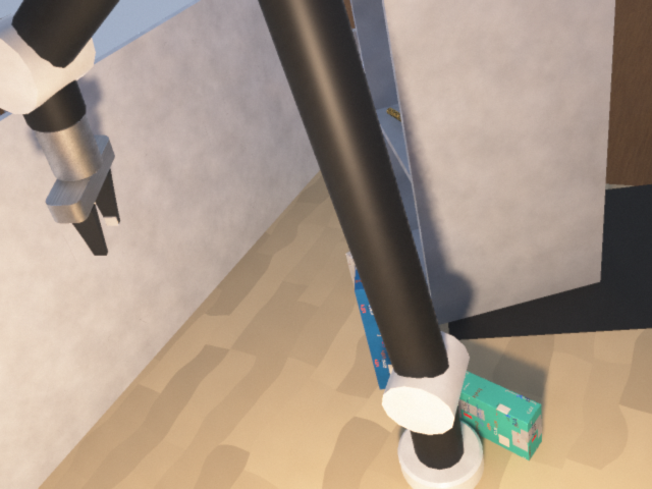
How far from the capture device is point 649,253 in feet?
3.502

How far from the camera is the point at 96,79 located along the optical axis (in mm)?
938

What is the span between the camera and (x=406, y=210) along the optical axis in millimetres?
1214

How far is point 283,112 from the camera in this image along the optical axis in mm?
1386

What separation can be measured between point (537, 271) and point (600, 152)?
0.703 feet

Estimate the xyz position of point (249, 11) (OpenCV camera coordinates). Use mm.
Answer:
(-157, -475, 1236)

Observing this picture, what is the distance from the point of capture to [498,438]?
82.8 centimetres

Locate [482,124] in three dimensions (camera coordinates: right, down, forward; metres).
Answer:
(0.212, -0.163, 0.837)

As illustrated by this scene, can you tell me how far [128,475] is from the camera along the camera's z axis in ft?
3.036

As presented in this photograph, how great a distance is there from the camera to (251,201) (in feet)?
4.342

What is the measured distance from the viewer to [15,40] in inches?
21.66

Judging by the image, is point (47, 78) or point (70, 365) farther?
point (70, 365)

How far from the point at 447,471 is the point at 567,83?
1.742ft

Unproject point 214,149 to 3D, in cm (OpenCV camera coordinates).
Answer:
(-22.2, -18.9, 119.8)

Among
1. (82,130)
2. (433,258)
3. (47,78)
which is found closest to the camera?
(47,78)

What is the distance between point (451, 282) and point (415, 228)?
27.1cm

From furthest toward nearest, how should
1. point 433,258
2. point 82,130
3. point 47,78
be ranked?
point 433,258
point 82,130
point 47,78

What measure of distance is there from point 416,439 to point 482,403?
0.338 feet

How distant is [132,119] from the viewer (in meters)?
1.012

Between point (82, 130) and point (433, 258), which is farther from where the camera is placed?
point (433, 258)

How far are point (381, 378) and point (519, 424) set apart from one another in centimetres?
22.7

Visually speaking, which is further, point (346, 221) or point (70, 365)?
point (70, 365)

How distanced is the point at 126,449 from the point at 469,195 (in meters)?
0.668
